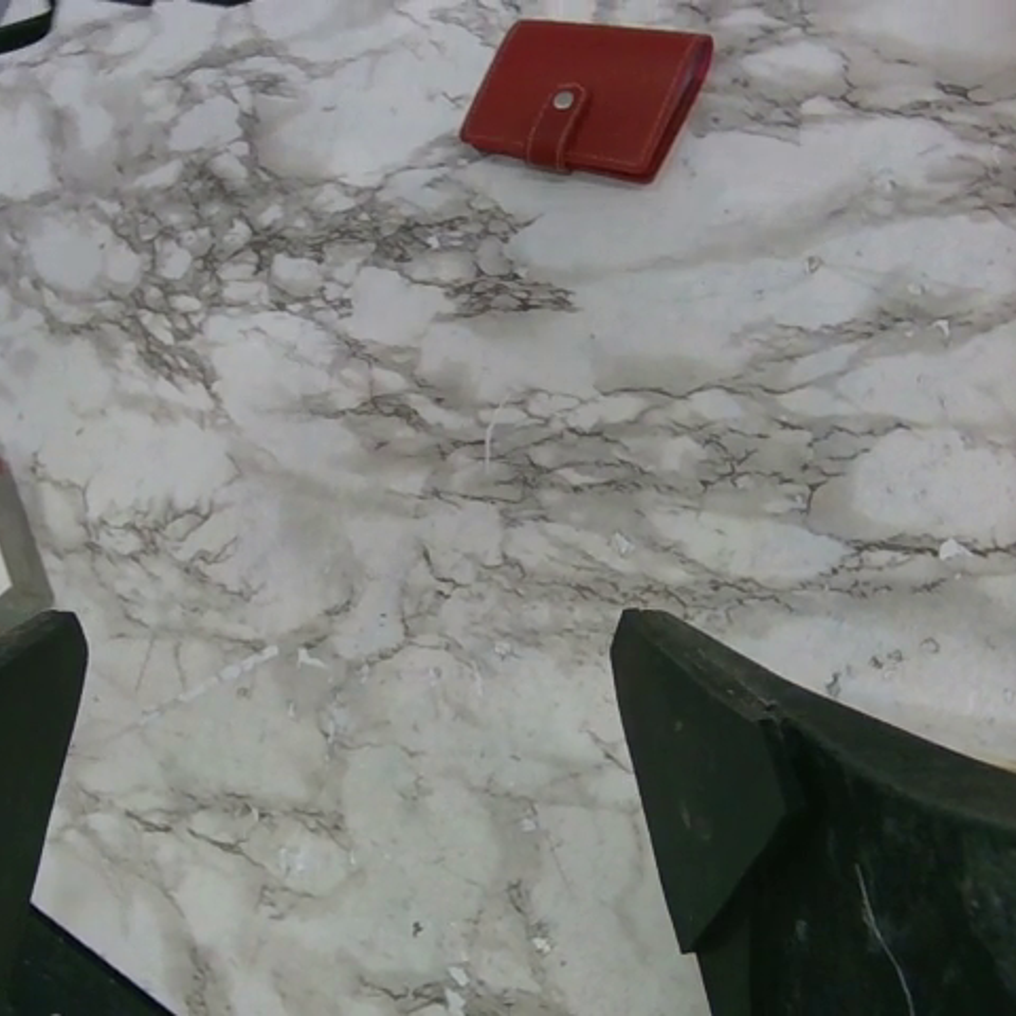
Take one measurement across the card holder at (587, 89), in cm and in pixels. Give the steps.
Physical span ≈ 10.5 cm
Edge pixels: (481, 84), (689, 110)
Span in pixels = √((689 - 481)² + (110 - 84)²) = 210 px
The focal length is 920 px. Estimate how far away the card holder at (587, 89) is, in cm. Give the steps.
Distance from the camera = focal length · physical span / span in pixels = 920 · 10.5 / 210 = 46.0 cm
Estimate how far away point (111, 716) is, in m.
0.487
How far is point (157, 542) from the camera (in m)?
0.505
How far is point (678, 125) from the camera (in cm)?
43.2
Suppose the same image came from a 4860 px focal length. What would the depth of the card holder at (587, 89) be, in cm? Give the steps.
Distance from the camera = focal length · physical span / span in pixels = 4860 · 10.5 / 210 = 243.0 cm
